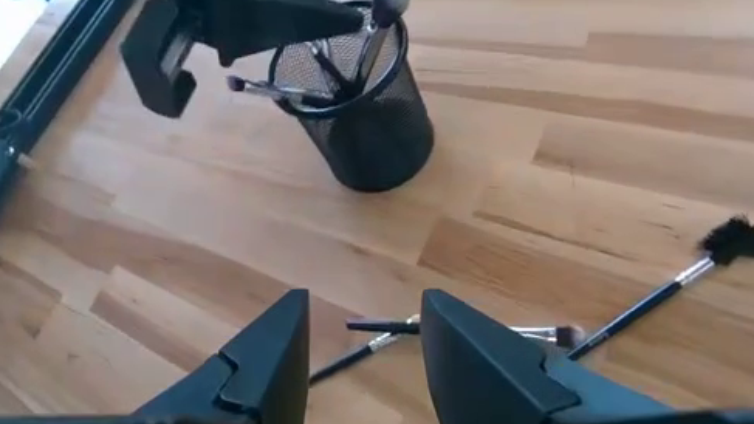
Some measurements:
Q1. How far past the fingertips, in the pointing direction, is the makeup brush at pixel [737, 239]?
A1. Approx. 14.8 centimeters

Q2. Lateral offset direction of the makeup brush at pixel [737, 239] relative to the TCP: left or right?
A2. Right

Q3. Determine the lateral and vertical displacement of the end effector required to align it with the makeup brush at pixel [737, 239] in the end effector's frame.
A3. 20.6 centimeters right / 4.5 centimeters down

